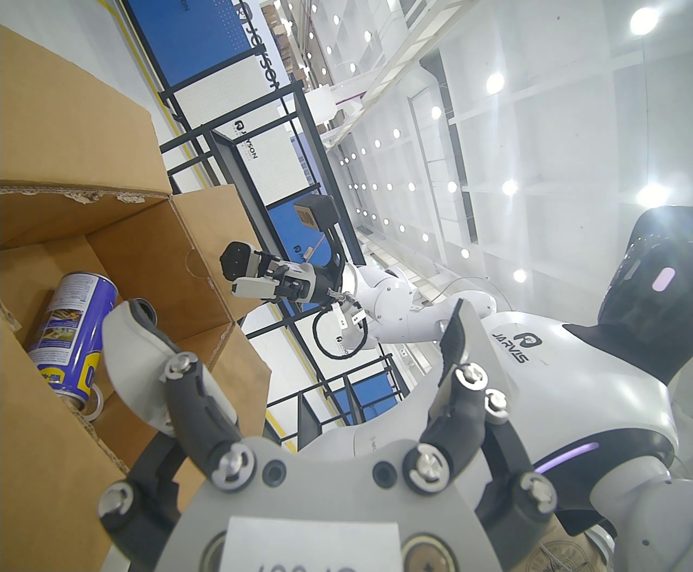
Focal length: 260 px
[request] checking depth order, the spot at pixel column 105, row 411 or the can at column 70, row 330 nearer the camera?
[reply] can at column 70, row 330
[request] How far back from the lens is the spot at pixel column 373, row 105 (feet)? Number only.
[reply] 18.3
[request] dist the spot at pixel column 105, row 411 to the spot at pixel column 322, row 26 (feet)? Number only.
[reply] 24.0
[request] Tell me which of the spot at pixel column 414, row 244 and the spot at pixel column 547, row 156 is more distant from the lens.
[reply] spot at pixel column 414, row 244
